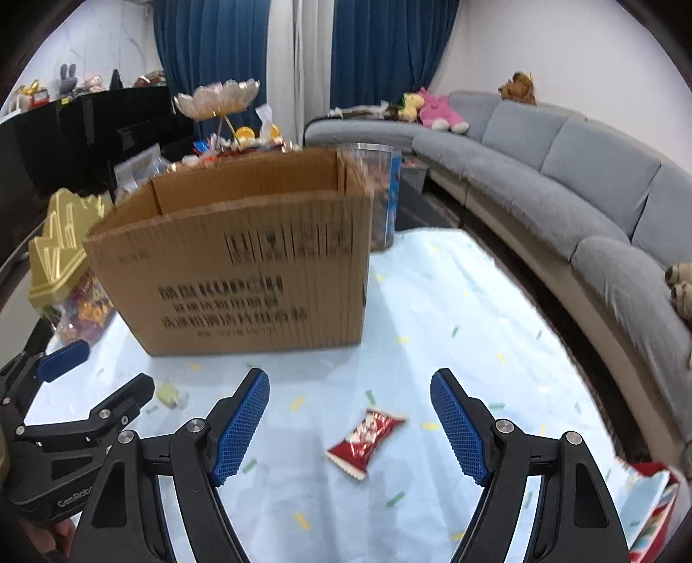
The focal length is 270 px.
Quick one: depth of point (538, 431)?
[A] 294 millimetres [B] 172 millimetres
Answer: B
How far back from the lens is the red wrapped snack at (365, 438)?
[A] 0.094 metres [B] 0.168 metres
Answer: B
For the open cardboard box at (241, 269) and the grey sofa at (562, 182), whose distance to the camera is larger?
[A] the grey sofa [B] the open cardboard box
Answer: A
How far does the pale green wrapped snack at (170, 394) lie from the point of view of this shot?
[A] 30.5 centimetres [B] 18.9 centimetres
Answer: B
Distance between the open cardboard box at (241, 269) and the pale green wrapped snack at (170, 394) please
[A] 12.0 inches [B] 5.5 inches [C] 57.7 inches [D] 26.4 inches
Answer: B
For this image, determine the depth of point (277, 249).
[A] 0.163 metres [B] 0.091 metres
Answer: A
